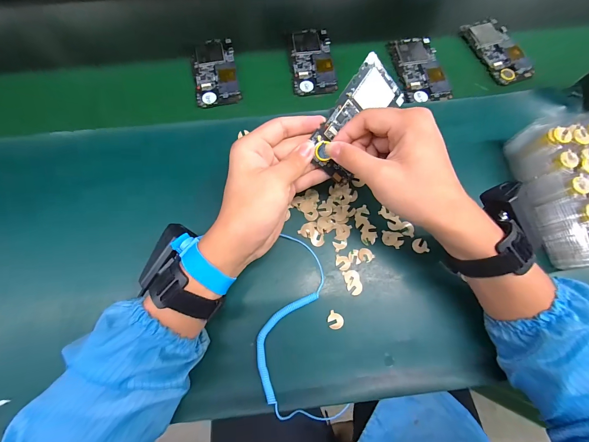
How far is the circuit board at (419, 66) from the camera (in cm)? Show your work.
Edge pixels: (409, 38), (432, 101)
True size ≈ 10.2 cm
Apparent size = √((432 - 409)² + (101 - 38)²) = 67 px
Focal length ≈ 270 px
Distance = focal length × true size / apparent size = 270 × 10.2 / 67 = 41.1 cm
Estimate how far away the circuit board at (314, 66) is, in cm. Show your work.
Edge pixels: (314, 29), (314, 94)
True size ≈ 10.0 cm
Apparent size = 94 - 29 = 65 px
Distance = focal length × true size / apparent size = 270 × 10.0 / 65 = 41.5 cm
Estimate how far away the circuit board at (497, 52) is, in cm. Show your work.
Edge pixels: (477, 22), (521, 81)
True size ≈ 11.4 cm
Apparent size = √((521 - 477)² + (81 - 22)²) = 74 px
Distance = focal length × true size / apparent size = 270 × 11.4 / 74 = 41.6 cm
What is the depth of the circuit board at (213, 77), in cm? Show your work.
Edge pixels: (210, 40), (220, 105)
True size ≈ 10.0 cm
Apparent size = √((220 - 210)² + (105 - 40)²) = 66 px
Distance = focal length × true size / apparent size = 270 × 10.0 / 66 = 40.9 cm
